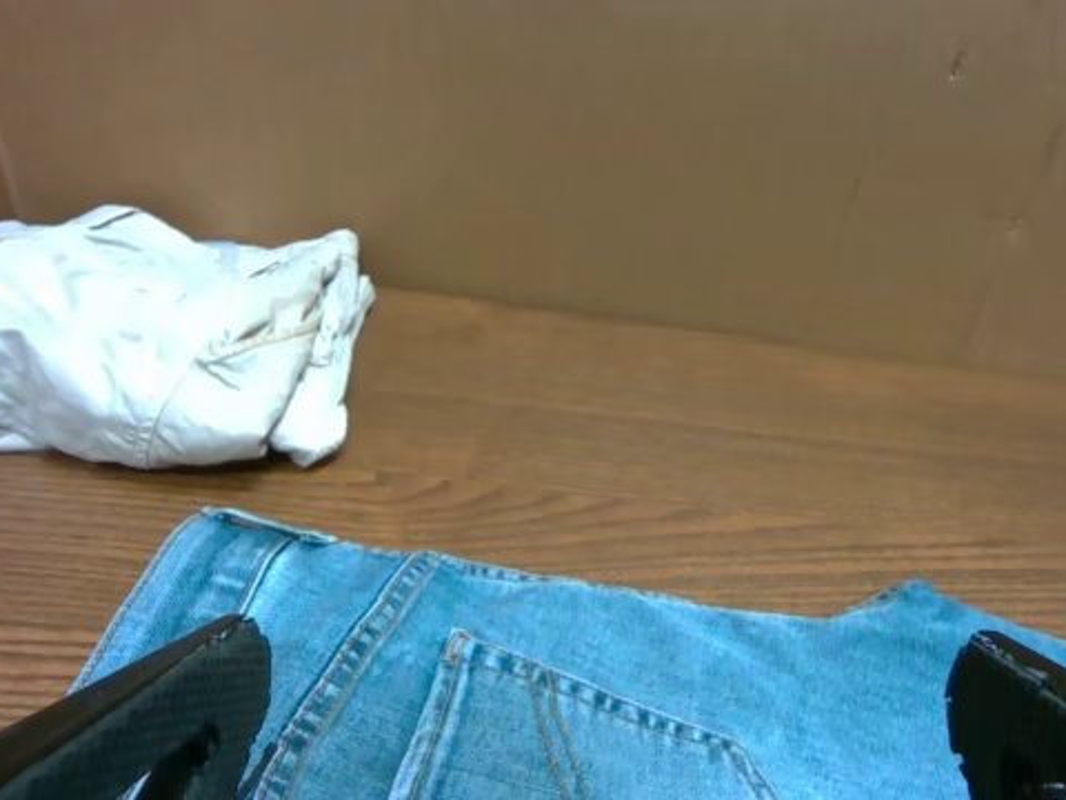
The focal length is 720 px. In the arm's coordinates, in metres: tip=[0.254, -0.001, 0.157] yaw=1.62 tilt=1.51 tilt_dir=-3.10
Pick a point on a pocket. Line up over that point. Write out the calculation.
Pocket: at (614, 723)
Going straight down, the gripper lands: below the picture
Offset right in the picture ≈ 0.026 m
Offset up in the picture ≈ 0.108 m
Picture right, in the arm's axes = (cos(yaw), sin(yaw)) = (cos(1.62), sin(1.62)) = (-0.049, 0.999)
Picture up, in the arm's axes = (-sin(yaw), cos(yaw)) = (-0.999, -0.049)
Move = offset right · picture right + offset up · picture up = 0.026 · (-0.049, 0.999) + 0.108 · (-0.999, -0.049) = (-0.109, 0.021) m
Target = tip + move = (0.254, -0.001) + (-0.109, 0.021) = (0.145, 0.020) m
Length of the move = √((-0.109)² + 0.021²) = 0.111 m
Lined up before the move (within 0.02 m)? 0.111 ≥ 0.02, so no
